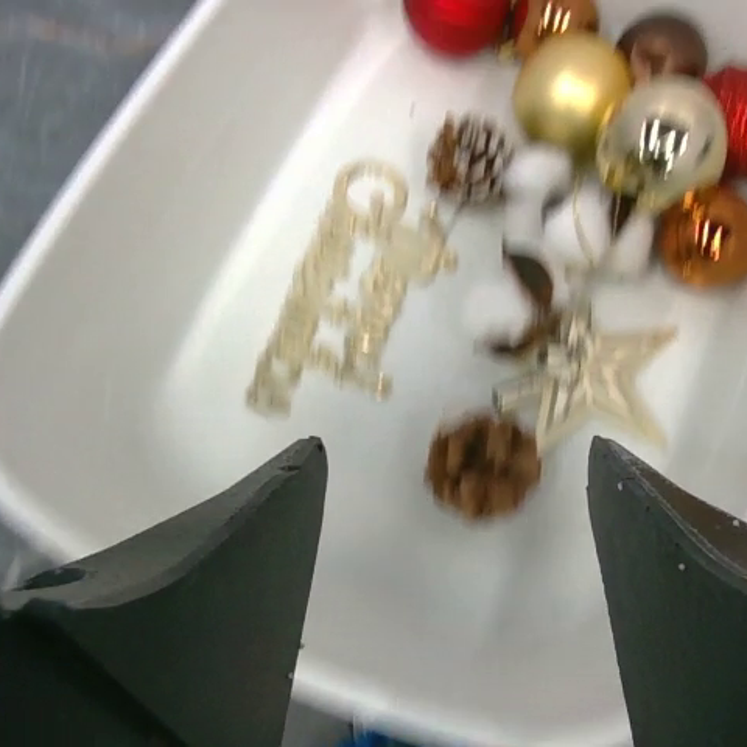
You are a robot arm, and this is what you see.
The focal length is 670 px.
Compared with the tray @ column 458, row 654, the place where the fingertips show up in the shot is higher.
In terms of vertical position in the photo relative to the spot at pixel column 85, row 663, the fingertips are further up.
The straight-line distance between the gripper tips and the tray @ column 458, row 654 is 128 mm.
